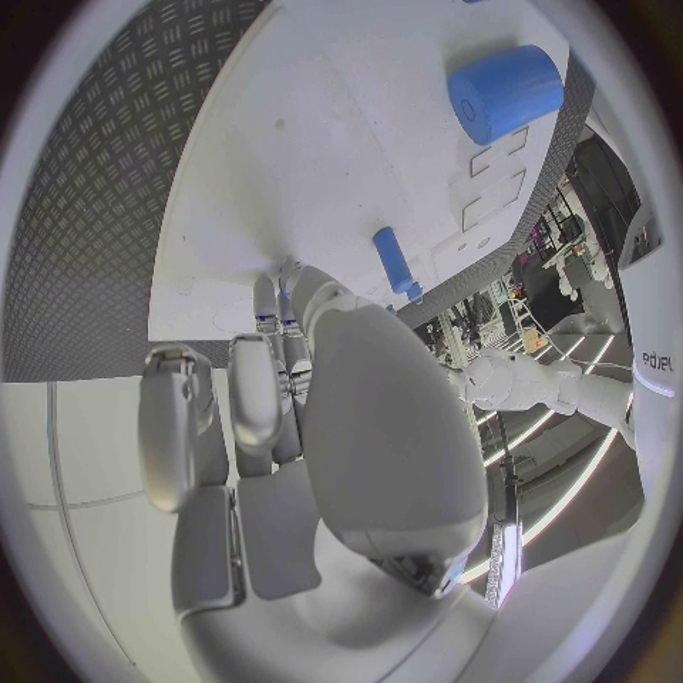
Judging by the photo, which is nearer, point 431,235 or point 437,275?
point 431,235

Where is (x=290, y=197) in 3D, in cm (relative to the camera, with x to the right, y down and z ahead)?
(-2.4, -6.2, 9.1)

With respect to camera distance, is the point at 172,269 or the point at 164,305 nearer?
the point at 172,269

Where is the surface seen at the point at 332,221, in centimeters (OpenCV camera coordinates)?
(-0.2, -6.4, 11.8)

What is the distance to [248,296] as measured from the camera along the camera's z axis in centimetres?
16.0

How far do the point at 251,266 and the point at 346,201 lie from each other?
75mm

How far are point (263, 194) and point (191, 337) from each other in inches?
6.81

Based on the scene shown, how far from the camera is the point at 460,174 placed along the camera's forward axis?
0.337 ft

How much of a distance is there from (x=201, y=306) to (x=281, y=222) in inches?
3.92

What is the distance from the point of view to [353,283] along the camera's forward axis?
208 mm

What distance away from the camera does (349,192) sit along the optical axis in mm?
102

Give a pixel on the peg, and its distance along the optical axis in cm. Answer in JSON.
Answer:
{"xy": [392, 259], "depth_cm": 12.4}

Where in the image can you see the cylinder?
[507, 93]

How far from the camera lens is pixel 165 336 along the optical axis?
0.16 meters

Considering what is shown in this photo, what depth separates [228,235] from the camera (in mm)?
95

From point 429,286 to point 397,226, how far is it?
203mm

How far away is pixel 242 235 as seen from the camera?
100mm

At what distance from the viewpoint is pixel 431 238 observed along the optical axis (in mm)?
175
